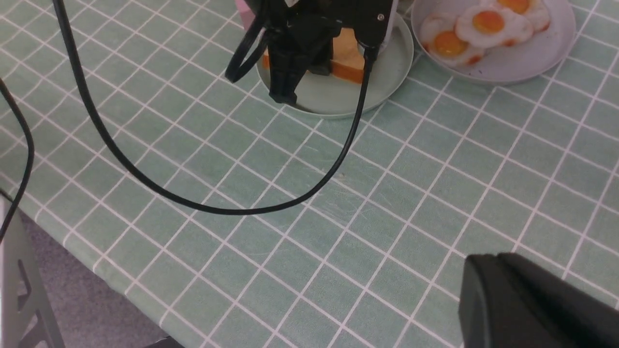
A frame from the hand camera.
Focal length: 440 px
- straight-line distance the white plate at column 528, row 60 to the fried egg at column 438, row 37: 0.105 metres.
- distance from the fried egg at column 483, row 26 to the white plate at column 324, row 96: 0.207 metres.
